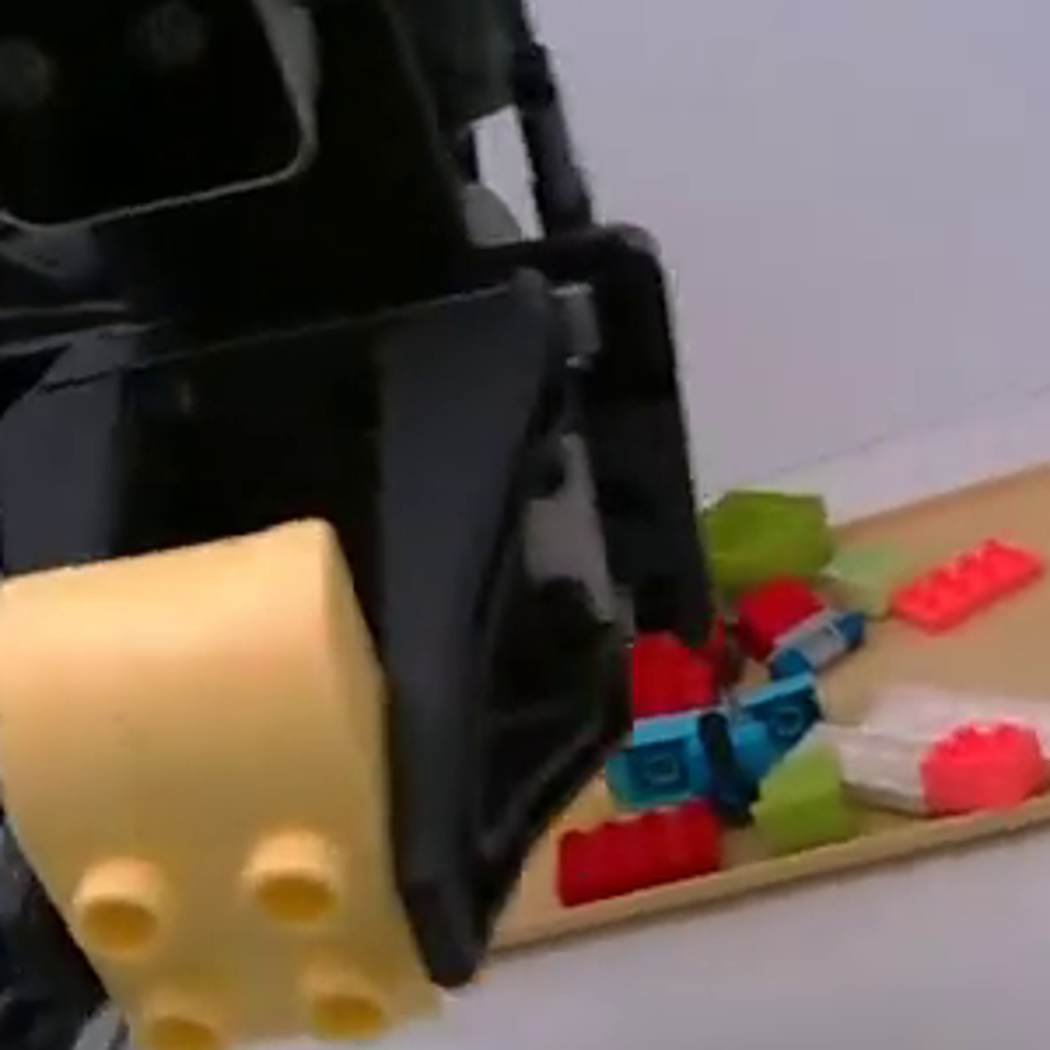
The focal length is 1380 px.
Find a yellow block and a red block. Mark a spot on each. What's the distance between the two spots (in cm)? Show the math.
Yellow block: at (180, 698), depth ≈ 11.7 cm
Red block: at (992, 572), depth ≈ 63.7 cm
Gap in the image plane ≈ 26.8 cm
Depth gap = 63.7 - 11.7 = 52.0 cm
Distance = √(gap in the image plane² + depth gap²) = √(26.8² + 52.0²) = 58.5 cm
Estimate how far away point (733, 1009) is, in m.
0.475
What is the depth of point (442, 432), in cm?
15.5
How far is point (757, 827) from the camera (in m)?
0.537
